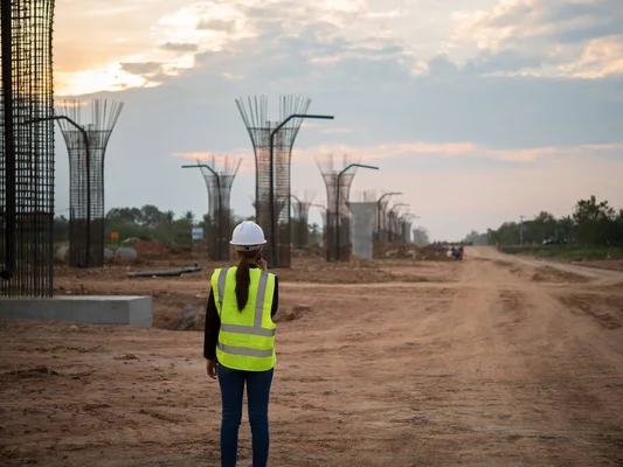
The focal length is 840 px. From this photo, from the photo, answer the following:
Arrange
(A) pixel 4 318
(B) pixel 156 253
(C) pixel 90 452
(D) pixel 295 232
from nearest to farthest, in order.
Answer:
(C) pixel 90 452
(A) pixel 4 318
(B) pixel 156 253
(D) pixel 295 232

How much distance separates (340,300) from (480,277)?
1377 cm

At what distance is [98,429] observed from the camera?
6467mm

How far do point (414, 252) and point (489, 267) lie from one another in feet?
72.5

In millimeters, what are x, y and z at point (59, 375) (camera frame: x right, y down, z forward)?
(-2598, 1462, 8730)

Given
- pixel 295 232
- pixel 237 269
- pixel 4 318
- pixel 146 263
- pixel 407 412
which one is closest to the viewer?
pixel 237 269

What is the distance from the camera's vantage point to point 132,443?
6.03 m

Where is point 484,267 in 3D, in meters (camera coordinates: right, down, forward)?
(8.34, 1.66, 40.64)

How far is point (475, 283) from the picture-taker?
26481 mm

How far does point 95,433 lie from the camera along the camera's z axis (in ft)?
20.7

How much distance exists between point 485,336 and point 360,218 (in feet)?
125

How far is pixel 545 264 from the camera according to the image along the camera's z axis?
43.1m

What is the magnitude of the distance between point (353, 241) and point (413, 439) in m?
44.8

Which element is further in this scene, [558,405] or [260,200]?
[260,200]

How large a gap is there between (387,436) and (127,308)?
816 cm

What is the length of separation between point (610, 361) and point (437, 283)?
1655 cm

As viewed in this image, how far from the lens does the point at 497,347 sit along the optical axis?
1173 centimetres

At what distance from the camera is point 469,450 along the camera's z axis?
19.1ft

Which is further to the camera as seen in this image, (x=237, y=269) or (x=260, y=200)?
(x=260, y=200)

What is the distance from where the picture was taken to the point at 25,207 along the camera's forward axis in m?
13.7

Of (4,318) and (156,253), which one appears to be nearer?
(4,318)

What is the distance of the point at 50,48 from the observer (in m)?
13.6

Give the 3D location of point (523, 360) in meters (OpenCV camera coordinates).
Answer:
(2.63, 1.57, 10.45)
